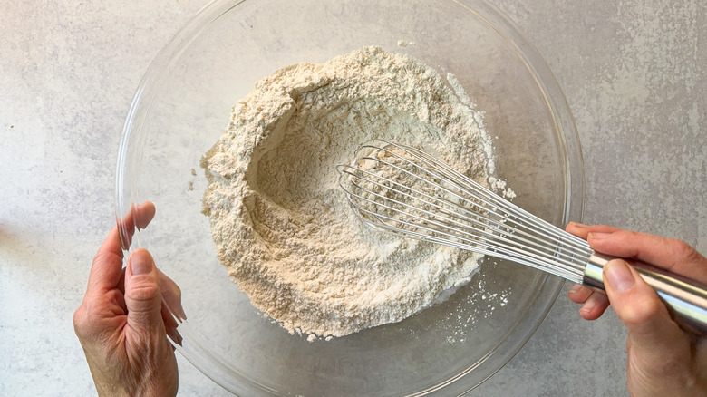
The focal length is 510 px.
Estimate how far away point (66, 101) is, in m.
0.320
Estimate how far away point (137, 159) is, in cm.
28.6
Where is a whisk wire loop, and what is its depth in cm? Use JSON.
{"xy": [453, 211], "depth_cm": 27.8}
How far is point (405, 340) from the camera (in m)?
0.297
